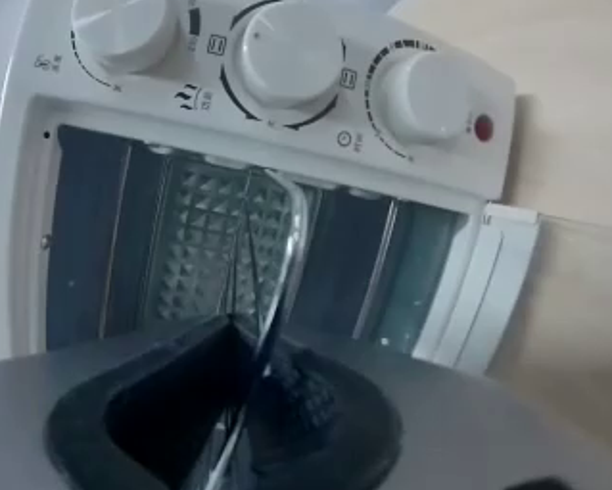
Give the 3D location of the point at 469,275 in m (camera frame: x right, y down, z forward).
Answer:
(0.089, 0.019, 0.159)

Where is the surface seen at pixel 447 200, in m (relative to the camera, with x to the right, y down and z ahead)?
(0.073, -0.020, 0.147)

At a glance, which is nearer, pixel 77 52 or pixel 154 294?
pixel 77 52

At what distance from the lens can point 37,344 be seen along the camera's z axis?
0.372 feet

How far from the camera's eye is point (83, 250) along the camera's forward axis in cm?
13.7

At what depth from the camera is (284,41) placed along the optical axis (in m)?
0.08

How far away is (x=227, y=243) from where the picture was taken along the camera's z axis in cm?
36.8

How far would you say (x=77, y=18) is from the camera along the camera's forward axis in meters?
0.06

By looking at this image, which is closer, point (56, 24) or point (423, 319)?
point (56, 24)

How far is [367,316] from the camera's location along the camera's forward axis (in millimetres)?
225

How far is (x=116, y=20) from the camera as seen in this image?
63 mm

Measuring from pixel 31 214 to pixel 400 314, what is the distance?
8.82 inches

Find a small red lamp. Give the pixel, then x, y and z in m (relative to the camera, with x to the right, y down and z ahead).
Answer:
(484,129), at (0.093, -0.053, 0.134)

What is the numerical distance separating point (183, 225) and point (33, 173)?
267 millimetres

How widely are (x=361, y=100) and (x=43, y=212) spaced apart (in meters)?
0.15

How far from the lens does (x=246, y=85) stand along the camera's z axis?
0.09 m

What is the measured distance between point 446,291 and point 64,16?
0.760ft

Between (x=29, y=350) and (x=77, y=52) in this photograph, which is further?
(x=29, y=350)
